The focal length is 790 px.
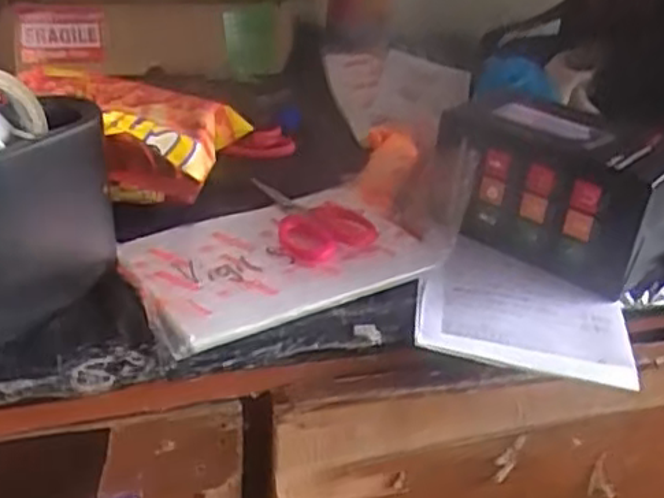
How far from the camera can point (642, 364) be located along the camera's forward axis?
49.9 cm

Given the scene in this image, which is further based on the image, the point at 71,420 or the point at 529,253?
the point at 529,253

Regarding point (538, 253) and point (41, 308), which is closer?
point (41, 308)

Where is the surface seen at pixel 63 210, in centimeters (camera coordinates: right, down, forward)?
(-15.0, -2.2, 43.7)

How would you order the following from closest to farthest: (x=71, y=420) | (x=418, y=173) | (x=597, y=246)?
(x=71, y=420) → (x=597, y=246) → (x=418, y=173)

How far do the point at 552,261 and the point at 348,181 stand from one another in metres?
0.15

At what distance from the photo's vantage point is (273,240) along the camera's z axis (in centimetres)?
51.6

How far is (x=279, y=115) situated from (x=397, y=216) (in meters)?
0.19

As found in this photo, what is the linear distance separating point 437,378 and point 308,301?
9.0 centimetres

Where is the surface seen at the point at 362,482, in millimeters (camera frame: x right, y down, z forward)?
(18, 138, 471)

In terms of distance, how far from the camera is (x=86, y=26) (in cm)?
72.7

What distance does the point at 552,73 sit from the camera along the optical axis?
2.389 feet

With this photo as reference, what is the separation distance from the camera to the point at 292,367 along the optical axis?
0.45 meters

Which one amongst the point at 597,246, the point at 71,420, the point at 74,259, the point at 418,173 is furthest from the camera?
the point at 418,173

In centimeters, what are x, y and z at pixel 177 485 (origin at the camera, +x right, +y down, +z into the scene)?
(-8.8, 13.4, 44.7)

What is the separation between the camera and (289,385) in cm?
45.2

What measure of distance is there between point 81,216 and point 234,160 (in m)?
0.21

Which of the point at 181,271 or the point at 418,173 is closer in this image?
the point at 181,271

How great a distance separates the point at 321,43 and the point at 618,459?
0.61 metres

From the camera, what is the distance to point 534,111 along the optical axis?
1.812 feet

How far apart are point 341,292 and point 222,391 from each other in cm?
9.4

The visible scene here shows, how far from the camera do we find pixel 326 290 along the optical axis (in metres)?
0.47

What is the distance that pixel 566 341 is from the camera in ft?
1.52
